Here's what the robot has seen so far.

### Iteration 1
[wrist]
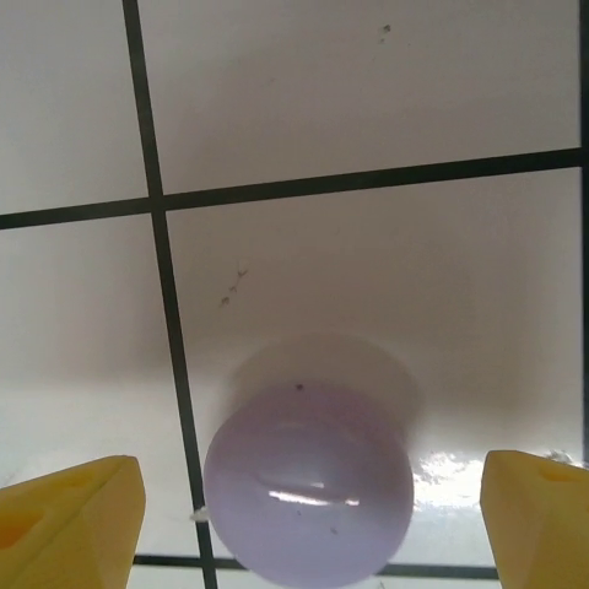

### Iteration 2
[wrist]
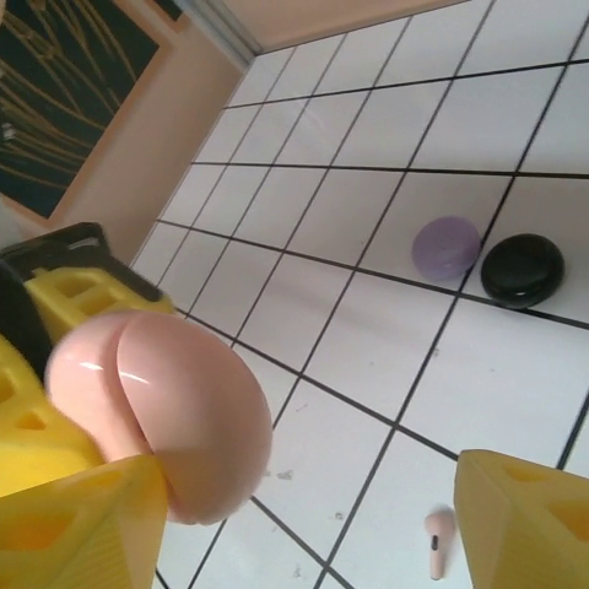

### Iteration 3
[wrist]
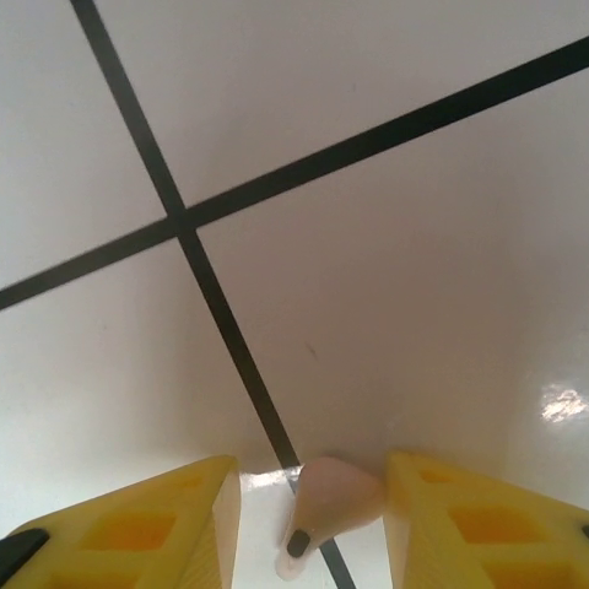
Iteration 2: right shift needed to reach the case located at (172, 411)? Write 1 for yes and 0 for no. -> 0
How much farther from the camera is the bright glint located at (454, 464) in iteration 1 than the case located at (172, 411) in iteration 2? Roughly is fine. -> 3 centimetres
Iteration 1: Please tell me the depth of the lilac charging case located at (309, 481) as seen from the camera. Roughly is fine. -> 11 centimetres
